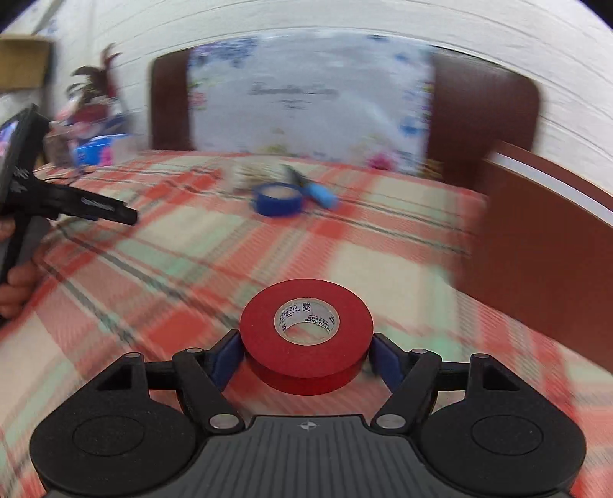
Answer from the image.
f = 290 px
Prompt: Can you tell how far the plaid bed at [153, 268] is from the camera (centimetres)? Leave out the unit.
Response: 20.7

Prompt: Depth reading at point [192, 184] (centimetres)? Leave out the unit.
Response: 35.8

Prompt: What's the z-distance of point [208, 265] from the camera (centimetres)? Leave out the unit.
Response: 21.5

Prompt: From the camera, how far is point [326, 296] (centimetres)? Leave out the unit.
Response: 13.3

Prompt: Please identify which of point [491, 190] and point [425, 359] is nearest the camera.
Response: point [425, 359]

Prompt: What's the spatial distance between point [491, 190] and point [208, 265] (centimetres)? Leave out the unit.
Response: 21.5

